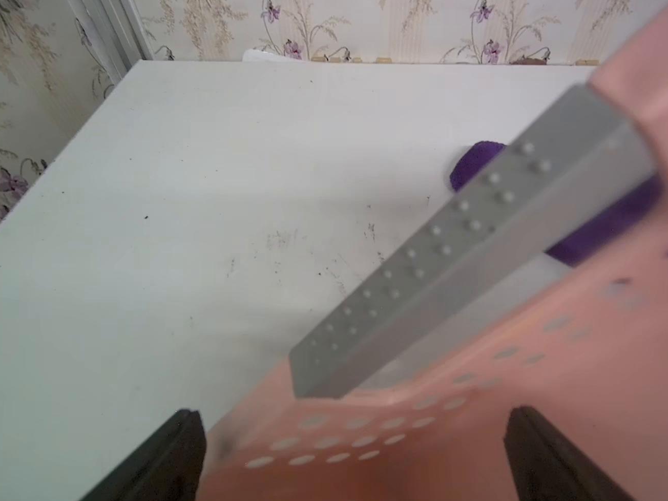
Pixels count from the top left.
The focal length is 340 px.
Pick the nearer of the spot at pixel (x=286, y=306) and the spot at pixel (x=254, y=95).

the spot at pixel (x=286, y=306)

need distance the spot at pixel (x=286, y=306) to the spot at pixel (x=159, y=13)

about 37.6cm

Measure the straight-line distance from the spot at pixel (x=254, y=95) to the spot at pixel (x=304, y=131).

about 7.9cm

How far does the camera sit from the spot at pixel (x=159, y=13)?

about 38.9cm

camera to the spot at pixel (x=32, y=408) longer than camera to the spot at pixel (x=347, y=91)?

no

